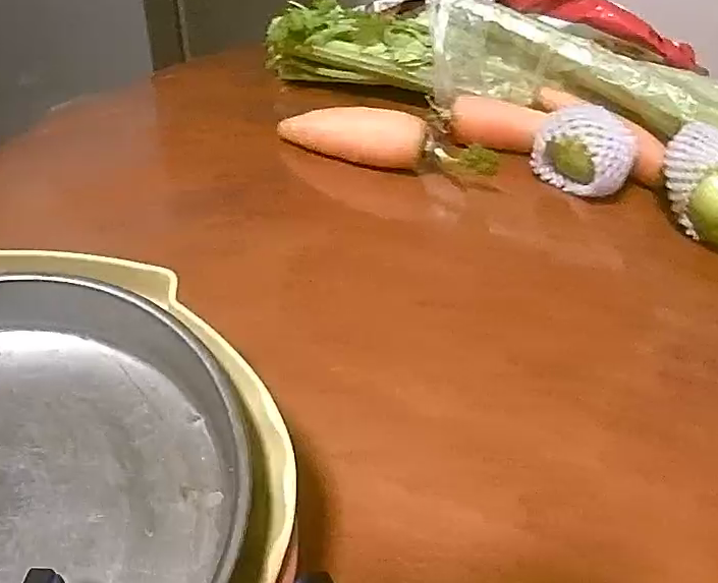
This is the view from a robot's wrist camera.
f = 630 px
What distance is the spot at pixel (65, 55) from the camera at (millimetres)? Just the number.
867
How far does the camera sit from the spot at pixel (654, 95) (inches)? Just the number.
13.9
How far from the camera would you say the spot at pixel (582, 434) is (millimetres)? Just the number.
201
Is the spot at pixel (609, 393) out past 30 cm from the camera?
no
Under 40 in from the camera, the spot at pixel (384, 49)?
yes
